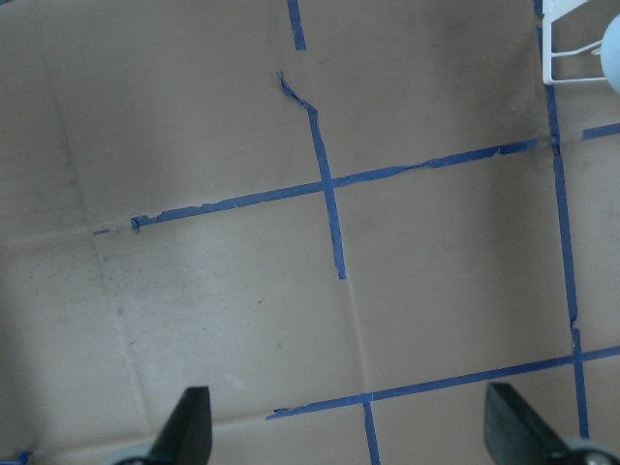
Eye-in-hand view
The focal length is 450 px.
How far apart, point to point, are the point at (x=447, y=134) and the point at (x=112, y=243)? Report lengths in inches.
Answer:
14.3 in.
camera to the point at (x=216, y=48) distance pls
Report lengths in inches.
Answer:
17.4 in.
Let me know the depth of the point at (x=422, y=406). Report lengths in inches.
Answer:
19.6 in.
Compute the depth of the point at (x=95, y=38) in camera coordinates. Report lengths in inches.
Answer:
17.3 in.
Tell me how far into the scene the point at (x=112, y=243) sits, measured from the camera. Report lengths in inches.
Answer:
18.5 in.
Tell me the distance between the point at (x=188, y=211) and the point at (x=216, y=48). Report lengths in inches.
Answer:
6.5 in.
